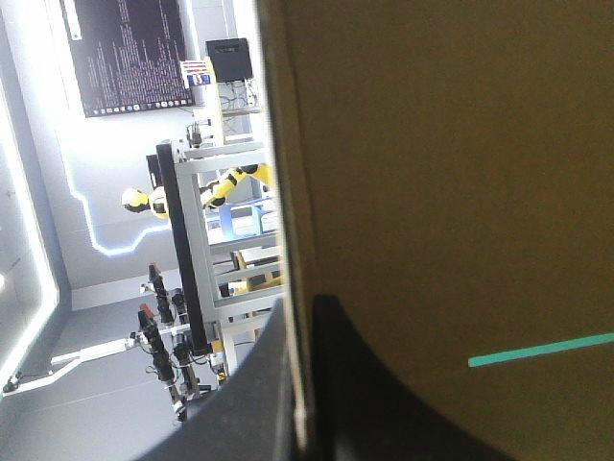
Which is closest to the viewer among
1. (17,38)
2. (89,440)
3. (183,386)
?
(183,386)

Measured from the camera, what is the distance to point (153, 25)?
4843mm

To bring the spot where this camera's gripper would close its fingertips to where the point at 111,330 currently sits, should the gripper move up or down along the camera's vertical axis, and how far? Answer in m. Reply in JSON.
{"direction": "down", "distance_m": 1.186}

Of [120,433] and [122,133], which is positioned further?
[122,133]

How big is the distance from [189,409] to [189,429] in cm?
175.8

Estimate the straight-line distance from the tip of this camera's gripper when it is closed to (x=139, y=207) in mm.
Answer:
3404

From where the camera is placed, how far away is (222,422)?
0.068 meters

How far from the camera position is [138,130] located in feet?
16.370

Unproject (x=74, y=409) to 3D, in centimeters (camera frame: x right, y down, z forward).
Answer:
(-170.7, 151.4, 357.9)

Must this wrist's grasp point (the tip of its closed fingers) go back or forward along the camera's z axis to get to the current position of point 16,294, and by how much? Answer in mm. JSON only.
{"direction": "forward", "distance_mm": 4201}

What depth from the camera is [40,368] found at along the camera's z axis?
4.414m

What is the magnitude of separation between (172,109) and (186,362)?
375.2cm

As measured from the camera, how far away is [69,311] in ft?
16.447

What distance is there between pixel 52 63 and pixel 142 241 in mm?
1979

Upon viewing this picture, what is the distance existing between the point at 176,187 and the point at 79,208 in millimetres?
3772

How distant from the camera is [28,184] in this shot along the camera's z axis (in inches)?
181.45

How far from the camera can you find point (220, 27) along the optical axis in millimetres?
4986

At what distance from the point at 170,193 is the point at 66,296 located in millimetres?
3978

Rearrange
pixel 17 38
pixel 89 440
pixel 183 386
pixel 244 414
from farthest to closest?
1. pixel 17 38
2. pixel 89 440
3. pixel 183 386
4. pixel 244 414

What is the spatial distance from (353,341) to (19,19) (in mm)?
5530

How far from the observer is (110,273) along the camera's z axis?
17.025ft

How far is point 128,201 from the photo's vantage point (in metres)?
3.295

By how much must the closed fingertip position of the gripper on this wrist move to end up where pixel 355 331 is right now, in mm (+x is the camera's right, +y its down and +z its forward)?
(9, -6, -24)

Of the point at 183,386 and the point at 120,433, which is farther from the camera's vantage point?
the point at 120,433

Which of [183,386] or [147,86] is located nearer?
[183,386]

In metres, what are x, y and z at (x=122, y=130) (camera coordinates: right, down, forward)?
(-1.878, -0.798, 4.955)

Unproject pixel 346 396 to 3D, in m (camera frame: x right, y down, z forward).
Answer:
(0.007, 0.029, 0.074)
